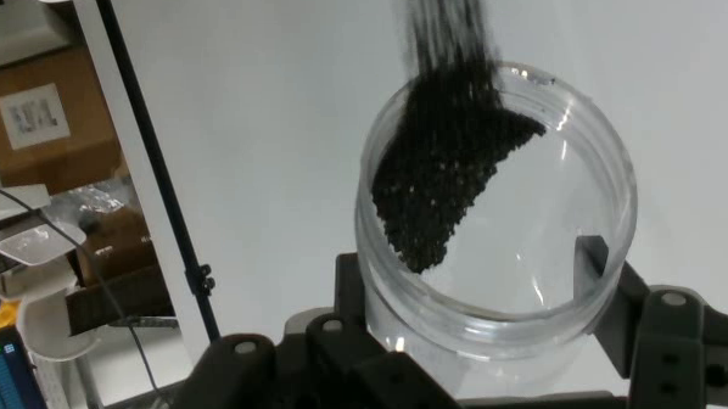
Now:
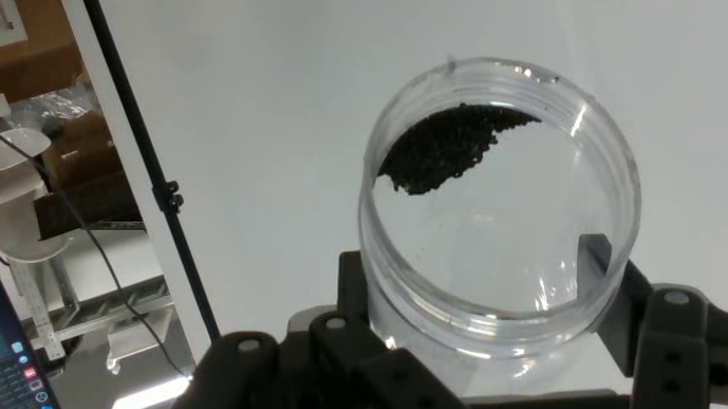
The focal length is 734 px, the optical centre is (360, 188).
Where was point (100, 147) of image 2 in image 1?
[134, 243]
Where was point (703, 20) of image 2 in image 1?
[727, 107]
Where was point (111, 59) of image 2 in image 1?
[150, 146]
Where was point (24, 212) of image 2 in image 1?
[56, 309]
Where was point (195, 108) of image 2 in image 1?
[228, 197]
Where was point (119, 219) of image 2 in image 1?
[151, 314]
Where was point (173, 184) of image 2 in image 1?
[206, 267]
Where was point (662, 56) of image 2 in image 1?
[689, 142]
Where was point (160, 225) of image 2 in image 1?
[191, 311]
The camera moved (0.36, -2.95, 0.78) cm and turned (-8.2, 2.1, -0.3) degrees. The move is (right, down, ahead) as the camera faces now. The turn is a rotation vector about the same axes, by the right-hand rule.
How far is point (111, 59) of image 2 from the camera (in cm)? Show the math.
Match in image 1: (150, 146)
Lens distortion: small
Without the rotation = (150, 146) rotated by (8.2, -2.1, 0.3) degrees = (117, 37)
Shift in y = 37 - 59 = -22 px
Pixels from centre = 37 - 188 = -151 px
Depth = (focal length * move down - pixels from centre * move ahead) / shift = (734 * (-2.95) - (-151) * 0.78) / (-22) = (-2165.3 - (-117.78)) / (-22) = -2047.52 / (-22) = 93.1 cm
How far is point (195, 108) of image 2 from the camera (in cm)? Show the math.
Match in image 1: (228, 197)
Lens distortion: small
Without the rotation = (228, 197) rotated by (8.2, -2.1, 0.3) degrees = (199, 90)
Shift in y = 90 - 108 = -18 px
Pixels from centre = 90 - 188 = -98 px
Depth = (focal length * move down - pixels from centre * move ahead) / shift = (734 * (-2.95) - (-98) * 0.78) / (-18) = (-2165.3 - (-76.44)) / (-18) = -2088.86 / (-18) = 116.0 cm
